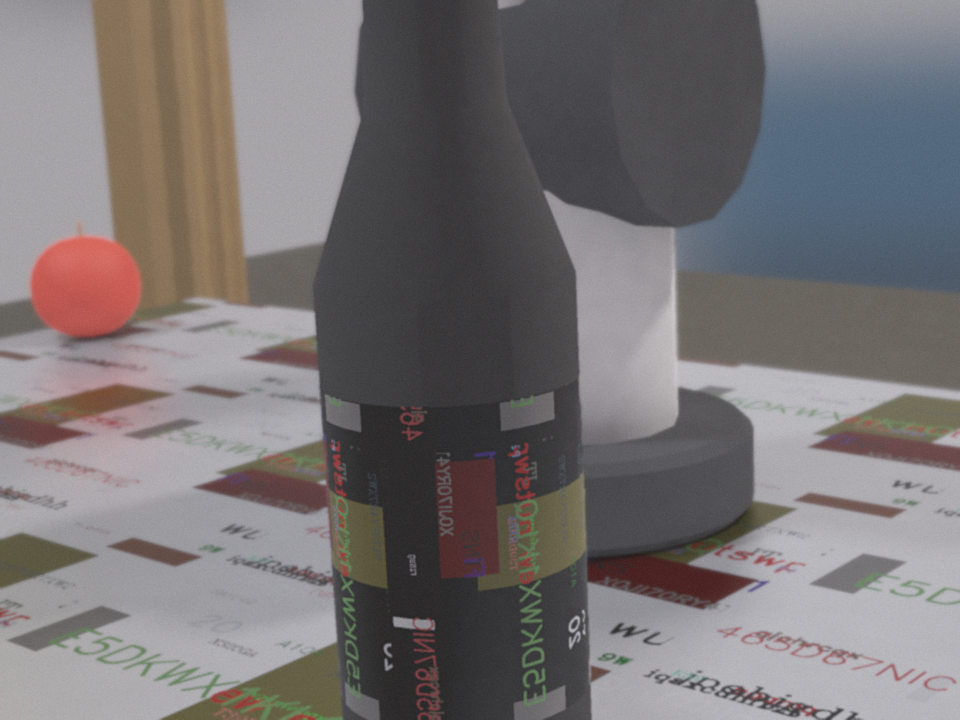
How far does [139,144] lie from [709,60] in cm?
371.3

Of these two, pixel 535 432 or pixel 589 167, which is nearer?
pixel 535 432

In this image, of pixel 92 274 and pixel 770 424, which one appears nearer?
pixel 770 424

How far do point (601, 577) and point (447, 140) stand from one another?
264 millimetres

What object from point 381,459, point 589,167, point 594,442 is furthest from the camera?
point 594,442

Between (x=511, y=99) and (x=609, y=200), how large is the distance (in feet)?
0.163

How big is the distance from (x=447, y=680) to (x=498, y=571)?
2.7cm

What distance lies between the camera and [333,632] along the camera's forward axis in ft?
1.781

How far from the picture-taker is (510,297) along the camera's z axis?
0.353 m

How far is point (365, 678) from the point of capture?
37.8 cm

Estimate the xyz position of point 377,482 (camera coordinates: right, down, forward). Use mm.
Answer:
(-22, 27, 363)

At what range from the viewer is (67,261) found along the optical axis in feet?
3.402

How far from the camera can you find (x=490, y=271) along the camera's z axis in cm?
35.2

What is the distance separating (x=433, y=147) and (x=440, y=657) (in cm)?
11.2

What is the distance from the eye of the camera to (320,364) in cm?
37.4

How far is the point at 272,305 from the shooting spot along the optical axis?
5728 millimetres

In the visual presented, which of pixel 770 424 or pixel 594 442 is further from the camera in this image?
pixel 770 424

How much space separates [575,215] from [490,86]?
24.6 cm

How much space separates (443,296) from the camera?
13.76 inches

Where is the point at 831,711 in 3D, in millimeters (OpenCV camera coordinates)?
(99, 99, 466)

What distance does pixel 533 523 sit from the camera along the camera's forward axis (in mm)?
366

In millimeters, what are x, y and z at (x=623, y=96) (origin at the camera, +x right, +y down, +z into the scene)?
(49, -89, 563)

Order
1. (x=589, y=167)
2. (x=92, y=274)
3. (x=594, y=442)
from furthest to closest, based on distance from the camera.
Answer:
1. (x=92, y=274)
2. (x=594, y=442)
3. (x=589, y=167)
